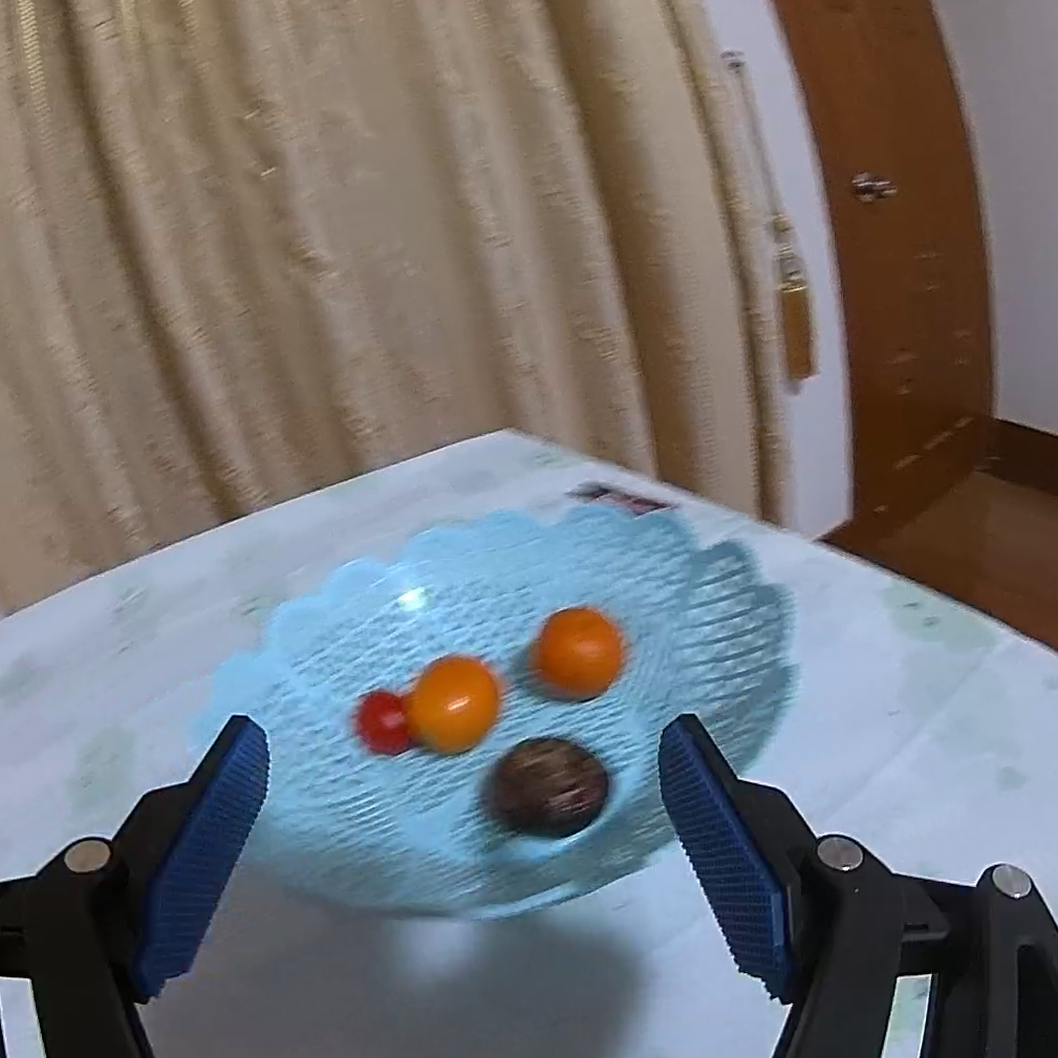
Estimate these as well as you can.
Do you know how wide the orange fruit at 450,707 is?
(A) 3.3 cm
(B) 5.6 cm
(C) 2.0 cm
A
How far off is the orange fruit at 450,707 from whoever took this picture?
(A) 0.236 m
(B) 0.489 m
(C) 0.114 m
A
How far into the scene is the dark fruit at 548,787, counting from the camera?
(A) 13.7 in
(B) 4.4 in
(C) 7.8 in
C
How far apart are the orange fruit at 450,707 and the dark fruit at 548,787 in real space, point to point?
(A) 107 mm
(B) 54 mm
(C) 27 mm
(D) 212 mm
B
